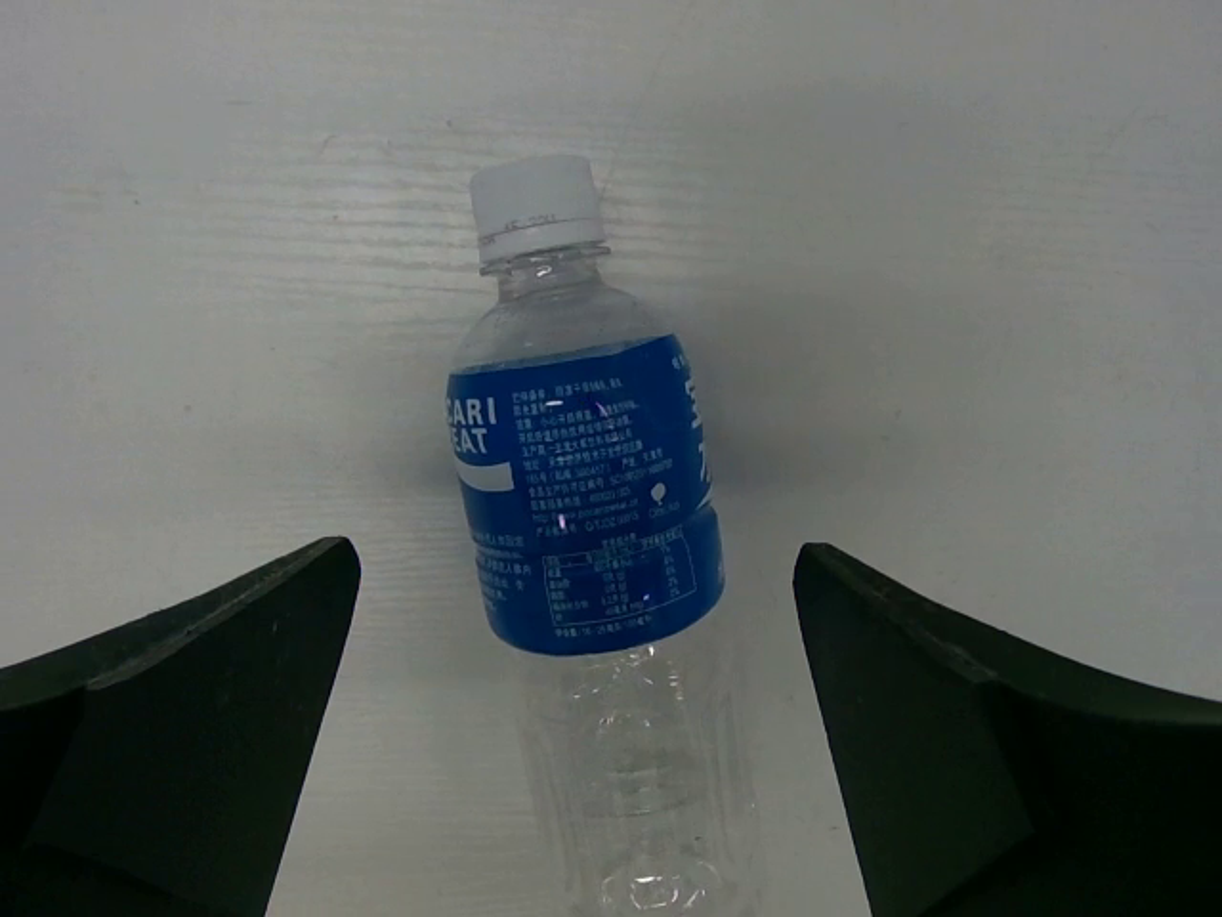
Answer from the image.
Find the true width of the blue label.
The true width of the blue label is 5.8 cm.
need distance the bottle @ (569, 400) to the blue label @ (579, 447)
The bottle @ (569, 400) and the blue label @ (579, 447) sit about 1.0 cm from each other.
